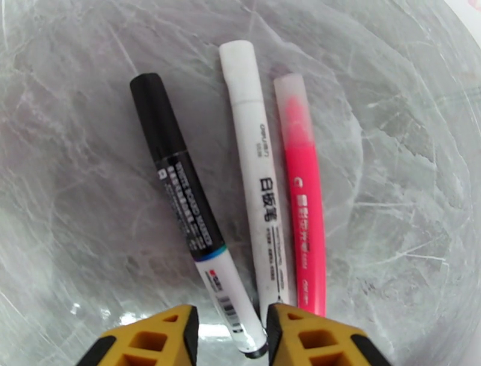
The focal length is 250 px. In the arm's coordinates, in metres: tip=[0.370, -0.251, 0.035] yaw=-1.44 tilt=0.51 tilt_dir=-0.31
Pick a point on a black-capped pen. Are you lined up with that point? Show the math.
Black-capped pen: at (180, 186)
Where the gripper would land: (233, 300)
Error right in the image: about -0.022 m
Error up in the image: about 0.049 m
Image right, in the arm's axes = (cos(yaw), sin(yaw)) = (cos(-1.44), sin(-1.44)) = (0.130, -0.991)
Image up, in the arm's axes = (-sin(yaw), cos(yaw)) = (0.991, 0.130)
Move = error right * image right + error up * image up = -0.022 * (0.130, -0.991) + 0.049 * (0.991, 0.130) = (0.046, 0.028) m
New position = tip + move = (0.370, -0.251) + (0.046, 0.028) = (0.416, -0.223) m
Length of the move = sqrt(0.046^2 + 0.028^2) = 0.054 m
Lined up (within 0.02 m)? 0.054 >= 0.02, so no
